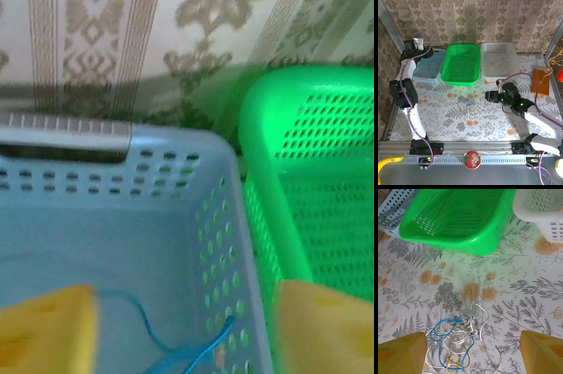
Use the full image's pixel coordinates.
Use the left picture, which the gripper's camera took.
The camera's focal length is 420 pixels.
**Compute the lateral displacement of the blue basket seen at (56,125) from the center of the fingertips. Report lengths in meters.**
Laterally, the blue basket seen at (56,125) lies away from the gripper tips by 0.073 m to the left.

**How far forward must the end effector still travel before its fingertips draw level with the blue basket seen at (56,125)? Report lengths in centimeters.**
Along where the gripper points, the separation between its tips and the blue basket seen at (56,125) is 15.3 cm.

